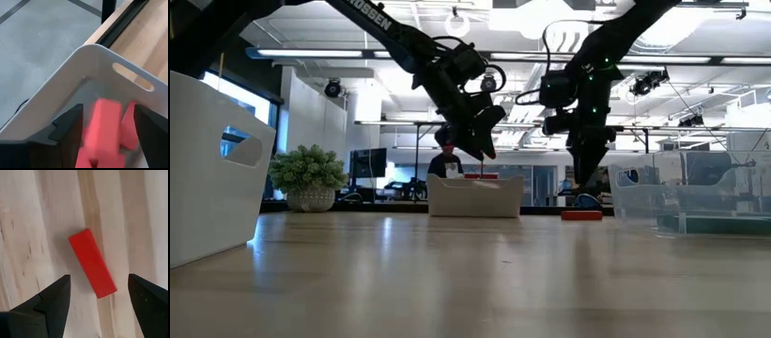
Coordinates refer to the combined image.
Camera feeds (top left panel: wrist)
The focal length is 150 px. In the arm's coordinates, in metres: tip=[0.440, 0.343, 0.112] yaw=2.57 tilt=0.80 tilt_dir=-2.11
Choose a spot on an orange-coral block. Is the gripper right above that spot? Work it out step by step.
Orange-coral block: pixel (103, 123)
Going straight down, the gripper lands at: (108, 130)
Gap right in the image ≈ -0.006 m
Gap up in the image ≈ 0.007 m
Image right, in the arm's axes = (cos(yaw), sin(yaw)) = (cos(2.57), sin(2.57)) = (-0.841, 0.541)
Image up, in the arm's axes = (-sin(yaw), cos(yaw)) = (-0.541, -0.841)
Move = gap right × image right + gap up × image up = -0.006 × (-0.841, 0.541) + 0.007 × (-0.541, -0.841) = (0.001, -0.009) m
Target = tip + move = (0.440, 0.343) + (0.001, -0.009) = (0.441, 0.334) m
Distance to move = √(0.001² + (-0.009)²) = 0.009 m
Lined up (within 0.02 m)? 0.009 < 0.02, so yes
